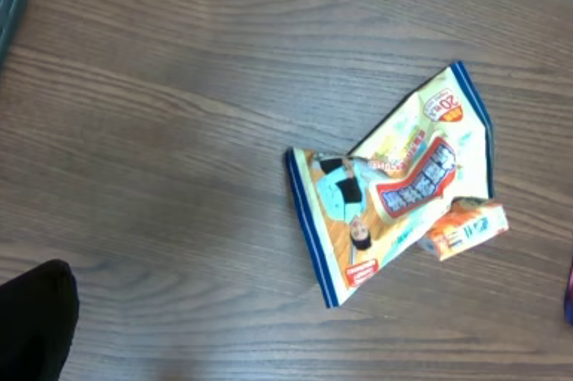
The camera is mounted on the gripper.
the yellow packet at (372, 194) L/R: Right
distance camera to the yellow packet at (372, 194): 42 centimeters
